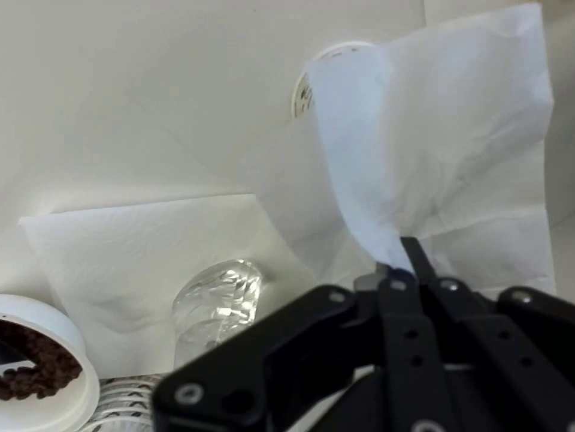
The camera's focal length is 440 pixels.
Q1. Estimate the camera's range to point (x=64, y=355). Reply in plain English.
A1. Roughly 39.8 cm from the viewpoint.

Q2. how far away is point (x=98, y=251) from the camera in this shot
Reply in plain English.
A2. Close to 35.8 cm.

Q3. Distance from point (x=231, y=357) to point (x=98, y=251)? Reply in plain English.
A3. Around 29.5 cm, point to point.

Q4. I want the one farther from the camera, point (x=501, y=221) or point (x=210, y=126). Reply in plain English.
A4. The more distant is point (x=210, y=126).

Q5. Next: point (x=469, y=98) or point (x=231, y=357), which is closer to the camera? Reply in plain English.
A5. Looks like point (x=231, y=357).

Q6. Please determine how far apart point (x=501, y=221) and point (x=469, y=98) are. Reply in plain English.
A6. roughly 4.8 cm

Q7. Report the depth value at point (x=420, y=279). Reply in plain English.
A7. Its depth is about 13.3 cm.

